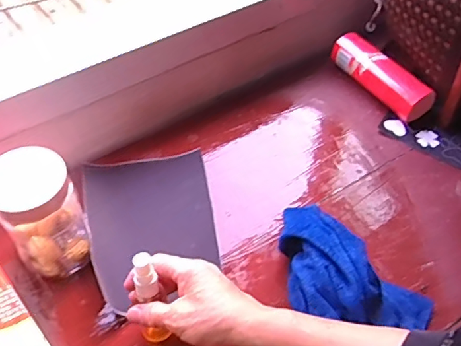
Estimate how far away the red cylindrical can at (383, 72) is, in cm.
71.3
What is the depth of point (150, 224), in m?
0.544
